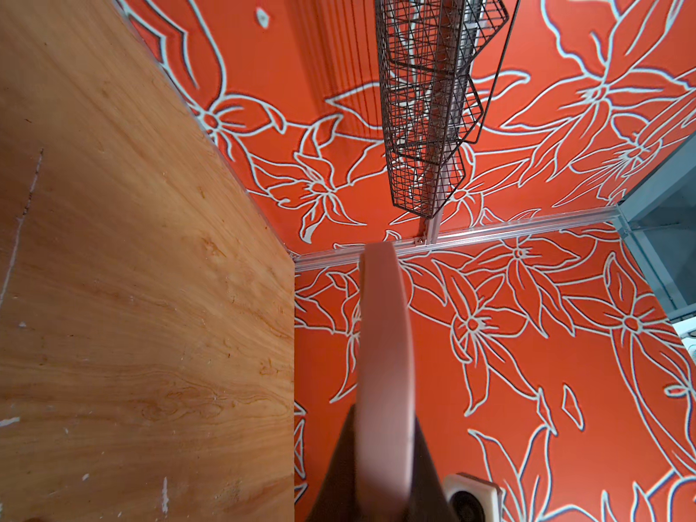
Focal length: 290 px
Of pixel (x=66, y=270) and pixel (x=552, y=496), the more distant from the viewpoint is pixel (x=552, y=496).
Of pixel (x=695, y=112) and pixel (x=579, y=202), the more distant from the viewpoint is pixel (x=579, y=202).
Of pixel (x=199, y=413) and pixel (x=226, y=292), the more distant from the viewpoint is pixel (x=226, y=292).
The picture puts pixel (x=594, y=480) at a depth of 57.7 centimeters.
